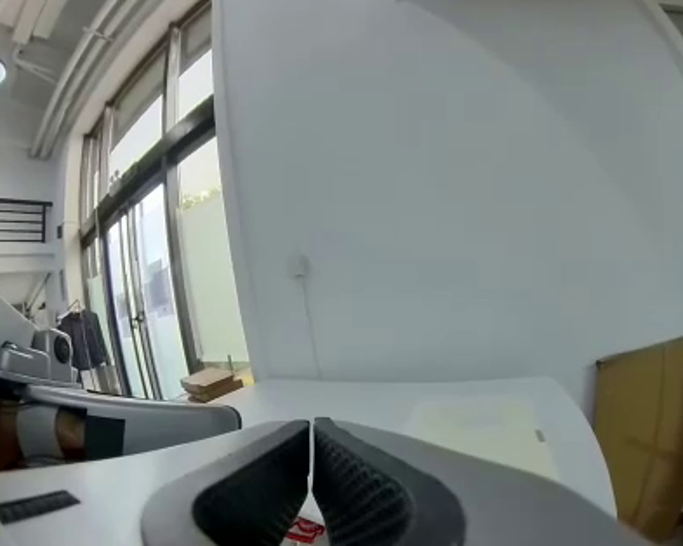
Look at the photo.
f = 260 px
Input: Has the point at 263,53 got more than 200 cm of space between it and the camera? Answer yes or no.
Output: No
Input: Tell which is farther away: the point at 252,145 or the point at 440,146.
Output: The point at 252,145
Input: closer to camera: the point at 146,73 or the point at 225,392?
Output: The point at 225,392
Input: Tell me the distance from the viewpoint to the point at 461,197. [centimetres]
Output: 85.2 cm
